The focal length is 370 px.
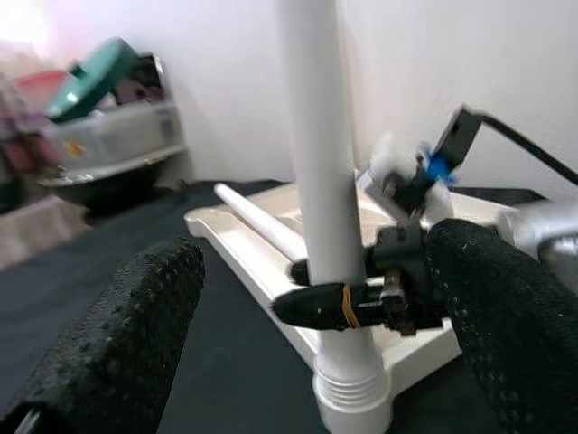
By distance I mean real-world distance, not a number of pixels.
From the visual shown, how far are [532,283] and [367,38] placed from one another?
27.69 inches

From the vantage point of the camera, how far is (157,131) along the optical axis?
99.4cm

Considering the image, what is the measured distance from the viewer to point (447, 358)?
0.293m

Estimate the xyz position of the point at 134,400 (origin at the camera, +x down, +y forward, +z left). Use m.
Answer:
(0.034, 0.064, 0.029)

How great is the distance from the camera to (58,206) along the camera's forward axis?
1075mm

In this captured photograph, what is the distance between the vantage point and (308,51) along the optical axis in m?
0.170

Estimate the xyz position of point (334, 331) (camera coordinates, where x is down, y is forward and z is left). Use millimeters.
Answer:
(77, 233, -25)

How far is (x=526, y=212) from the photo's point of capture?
20.3 centimetres

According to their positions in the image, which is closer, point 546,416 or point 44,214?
point 546,416

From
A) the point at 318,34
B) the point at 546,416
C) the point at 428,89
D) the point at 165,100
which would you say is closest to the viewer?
the point at 546,416

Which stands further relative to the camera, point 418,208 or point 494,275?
point 418,208

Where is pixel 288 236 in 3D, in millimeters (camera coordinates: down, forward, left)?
(31, 469, 9)

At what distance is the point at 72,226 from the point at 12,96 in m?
0.402

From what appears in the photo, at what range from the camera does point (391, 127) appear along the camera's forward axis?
27.97 inches

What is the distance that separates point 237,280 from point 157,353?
409mm

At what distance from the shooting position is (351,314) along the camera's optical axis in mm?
211

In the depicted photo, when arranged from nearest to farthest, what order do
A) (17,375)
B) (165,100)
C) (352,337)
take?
(352,337) → (17,375) → (165,100)

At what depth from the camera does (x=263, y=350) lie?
35.4 centimetres

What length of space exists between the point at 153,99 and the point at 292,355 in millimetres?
887

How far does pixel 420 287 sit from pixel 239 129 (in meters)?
0.777

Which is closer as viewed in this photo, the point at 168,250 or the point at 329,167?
the point at 168,250

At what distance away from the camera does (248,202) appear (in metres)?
0.595

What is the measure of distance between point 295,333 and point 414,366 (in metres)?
0.108
